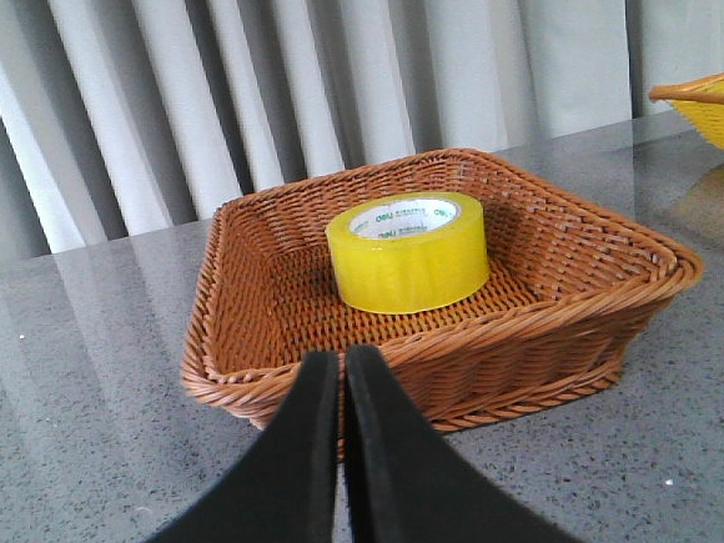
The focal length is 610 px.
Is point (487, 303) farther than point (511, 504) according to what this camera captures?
Yes

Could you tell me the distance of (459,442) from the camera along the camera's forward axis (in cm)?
29.2

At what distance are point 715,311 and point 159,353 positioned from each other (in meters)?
0.349

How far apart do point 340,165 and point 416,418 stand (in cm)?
65.4

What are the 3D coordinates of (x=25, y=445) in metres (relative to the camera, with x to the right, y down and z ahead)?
(-0.192, 0.098, 0.355)

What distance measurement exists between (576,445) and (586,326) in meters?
0.055

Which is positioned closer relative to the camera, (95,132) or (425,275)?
(425,275)

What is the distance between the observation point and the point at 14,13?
61.5 cm

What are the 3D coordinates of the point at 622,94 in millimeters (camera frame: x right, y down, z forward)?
(310, -212, 728)

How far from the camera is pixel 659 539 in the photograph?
228mm

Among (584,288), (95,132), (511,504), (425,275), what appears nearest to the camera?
(511,504)

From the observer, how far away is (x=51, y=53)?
0.650 m

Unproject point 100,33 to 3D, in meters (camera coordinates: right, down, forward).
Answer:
(-0.273, -0.249, 0.626)

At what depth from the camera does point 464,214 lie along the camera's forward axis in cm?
40.5

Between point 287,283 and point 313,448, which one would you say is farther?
point 287,283

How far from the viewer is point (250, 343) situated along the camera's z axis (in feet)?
1.096

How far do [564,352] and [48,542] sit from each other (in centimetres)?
24.7

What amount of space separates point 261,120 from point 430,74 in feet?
0.689

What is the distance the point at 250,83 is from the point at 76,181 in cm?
22.2

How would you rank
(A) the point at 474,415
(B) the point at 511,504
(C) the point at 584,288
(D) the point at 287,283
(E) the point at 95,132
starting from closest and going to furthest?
(B) the point at 511,504 → (A) the point at 474,415 → (C) the point at 584,288 → (D) the point at 287,283 → (E) the point at 95,132

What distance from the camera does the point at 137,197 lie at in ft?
2.255

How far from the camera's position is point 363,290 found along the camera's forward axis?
0.400m

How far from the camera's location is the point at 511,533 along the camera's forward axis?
0.207ft
